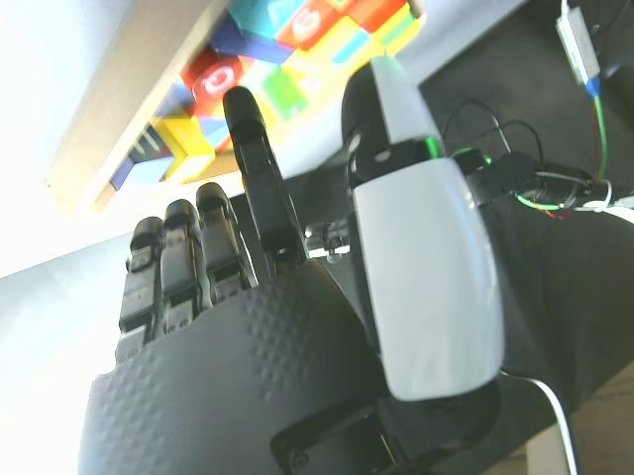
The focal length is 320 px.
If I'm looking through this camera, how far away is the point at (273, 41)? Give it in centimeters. 16 centimeters
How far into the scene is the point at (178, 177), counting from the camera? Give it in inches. 8 inches
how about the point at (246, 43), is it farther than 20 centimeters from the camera No
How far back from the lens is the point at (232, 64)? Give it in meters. 0.15 meters
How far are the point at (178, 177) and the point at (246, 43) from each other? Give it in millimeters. 101 millimeters
